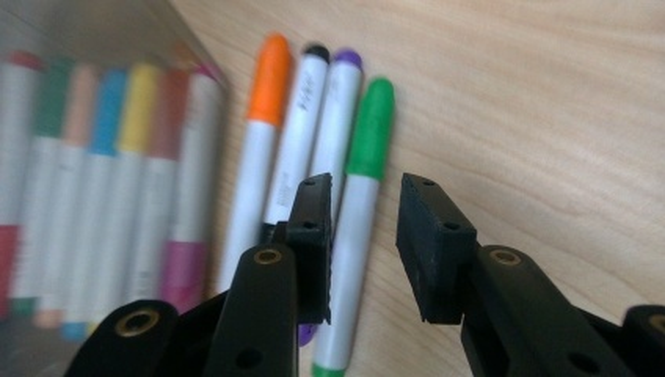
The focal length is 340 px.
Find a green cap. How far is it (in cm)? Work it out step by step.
Pixel: (367, 153)
Edges: (364, 175), (383, 78)
Span in the image = √((383 - 364)² + (175 - 78)²) = 99 px
True span ≈ 4.5 cm
Depth = focal length × true span / span in the image = 340 × 4.5 / 99 = 15.5 cm
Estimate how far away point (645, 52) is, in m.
0.148
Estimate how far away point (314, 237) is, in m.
0.076
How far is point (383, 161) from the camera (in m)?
0.152
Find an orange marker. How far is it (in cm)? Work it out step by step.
Pixel: (270, 76)
Edges: (240, 161), (268, 166)
Span in the image = √((268 - 240)² + (166 - 161)²) = 28 px
True span ≈ 1.4 cm
Depth = focal length × true span / span in the image = 340 × 1.4 / 28 = 17.0 cm
